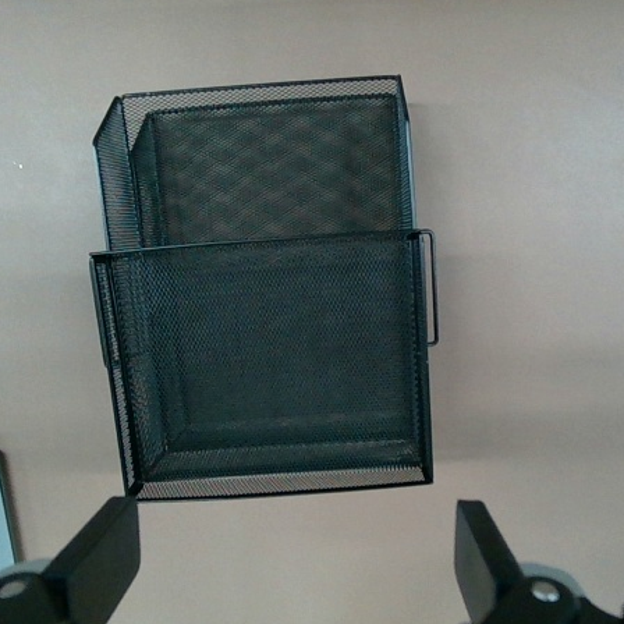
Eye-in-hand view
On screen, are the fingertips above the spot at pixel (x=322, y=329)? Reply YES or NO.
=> NO
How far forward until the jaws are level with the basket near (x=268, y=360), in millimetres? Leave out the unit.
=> 395
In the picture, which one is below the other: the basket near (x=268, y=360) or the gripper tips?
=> the gripper tips
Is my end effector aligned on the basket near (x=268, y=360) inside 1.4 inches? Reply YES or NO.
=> NO
